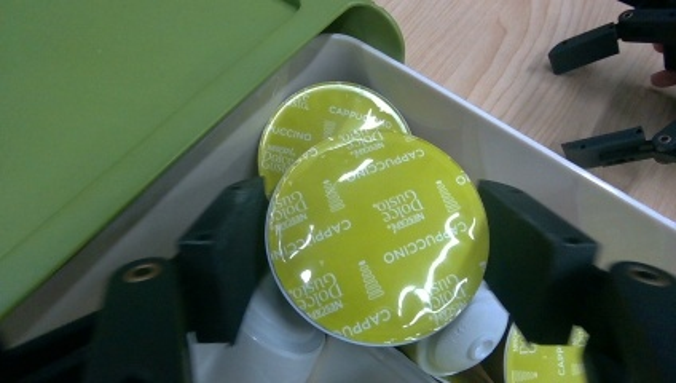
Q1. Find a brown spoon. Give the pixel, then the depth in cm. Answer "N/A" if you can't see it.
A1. N/A

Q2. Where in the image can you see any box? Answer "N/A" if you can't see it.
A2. (517, 157)

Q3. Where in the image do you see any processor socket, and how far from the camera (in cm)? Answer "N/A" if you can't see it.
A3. N/A

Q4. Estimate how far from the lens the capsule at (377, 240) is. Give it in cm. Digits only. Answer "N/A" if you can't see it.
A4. 7.4

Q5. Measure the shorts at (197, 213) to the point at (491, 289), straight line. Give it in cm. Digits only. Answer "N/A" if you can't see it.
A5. N/A

